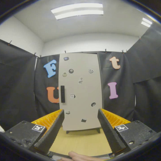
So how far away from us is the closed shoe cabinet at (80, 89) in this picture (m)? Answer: 0.630m
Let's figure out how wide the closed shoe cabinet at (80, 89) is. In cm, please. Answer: 37.8cm
